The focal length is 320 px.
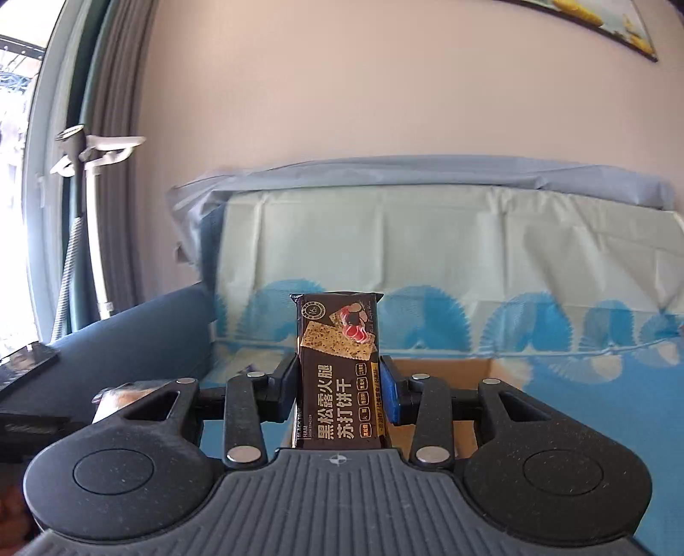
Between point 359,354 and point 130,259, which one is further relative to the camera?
point 130,259

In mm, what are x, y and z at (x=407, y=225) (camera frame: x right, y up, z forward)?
(164, 148, 751)

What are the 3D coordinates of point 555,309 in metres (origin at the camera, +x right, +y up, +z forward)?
(0.555, -0.058, 0.685)

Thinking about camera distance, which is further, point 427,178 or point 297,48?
point 297,48

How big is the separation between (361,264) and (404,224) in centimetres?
14.5

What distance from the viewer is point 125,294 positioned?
0.972 m

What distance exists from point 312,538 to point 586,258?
3.125ft

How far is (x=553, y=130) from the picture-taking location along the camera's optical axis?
787mm

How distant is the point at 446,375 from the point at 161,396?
1.540 feet

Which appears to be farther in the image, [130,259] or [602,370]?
[130,259]

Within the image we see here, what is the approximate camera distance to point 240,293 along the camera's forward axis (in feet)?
2.530

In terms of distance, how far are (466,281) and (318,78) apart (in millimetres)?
758

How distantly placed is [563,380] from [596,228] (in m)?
0.459

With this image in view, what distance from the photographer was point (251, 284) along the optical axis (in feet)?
2.537

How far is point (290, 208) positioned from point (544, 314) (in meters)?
0.707

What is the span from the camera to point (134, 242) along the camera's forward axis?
1.014 metres

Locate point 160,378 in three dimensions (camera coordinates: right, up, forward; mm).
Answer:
(-334, -172, 513)

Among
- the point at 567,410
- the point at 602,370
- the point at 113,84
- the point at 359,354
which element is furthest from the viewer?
the point at 113,84

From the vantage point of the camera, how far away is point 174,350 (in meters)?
0.572

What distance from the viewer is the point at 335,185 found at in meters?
0.782

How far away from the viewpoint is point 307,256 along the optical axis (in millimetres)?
771

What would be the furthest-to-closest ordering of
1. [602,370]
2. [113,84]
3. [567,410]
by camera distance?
[113,84]
[602,370]
[567,410]

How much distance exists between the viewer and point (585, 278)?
68.5 centimetres
